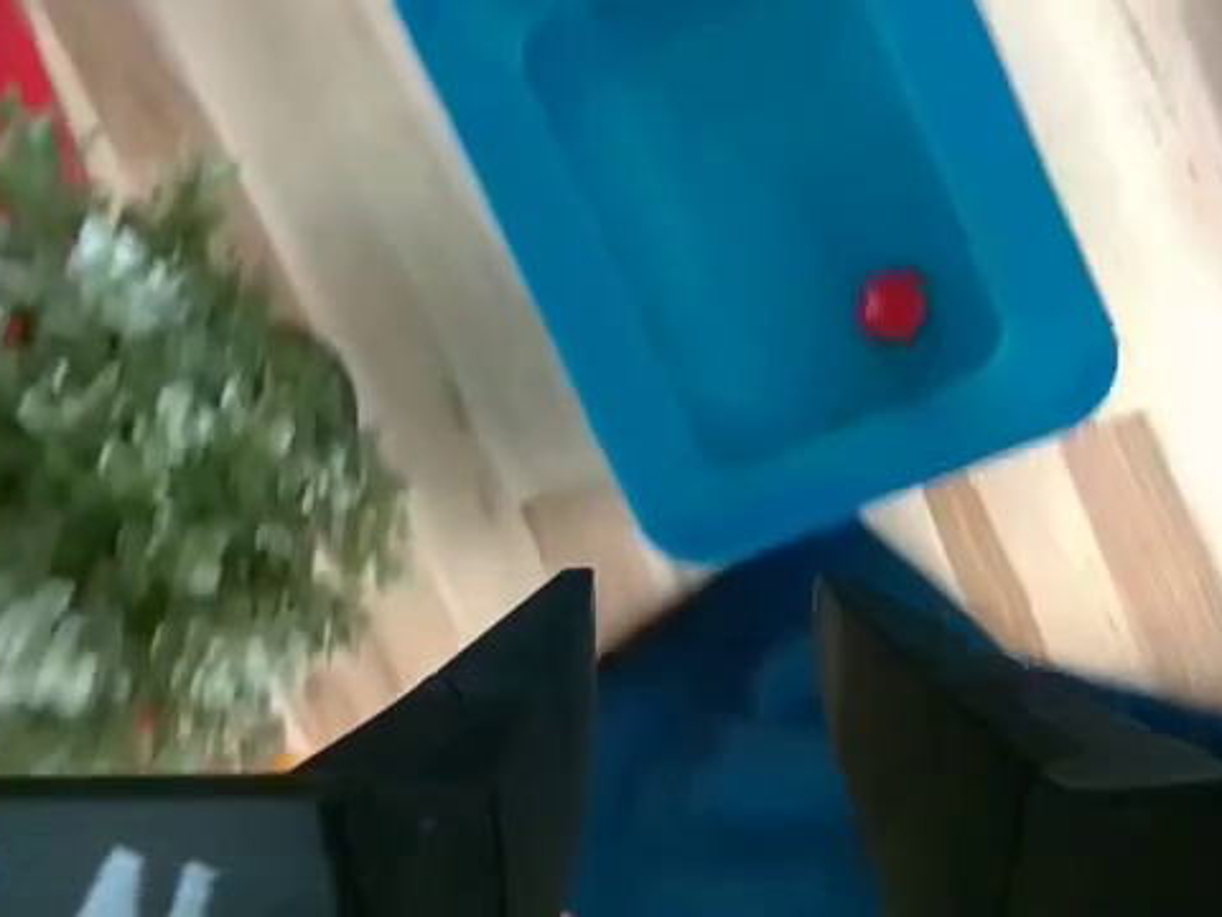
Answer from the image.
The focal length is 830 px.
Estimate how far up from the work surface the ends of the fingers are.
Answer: 0.175 metres.
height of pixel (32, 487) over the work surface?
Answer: 0.165 metres.
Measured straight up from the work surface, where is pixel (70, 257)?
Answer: 0.156 metres.
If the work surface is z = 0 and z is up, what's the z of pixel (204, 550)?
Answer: 0.142 metres.
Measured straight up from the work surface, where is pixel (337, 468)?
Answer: 0.117 metres.
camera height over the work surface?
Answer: 0.278 metres.
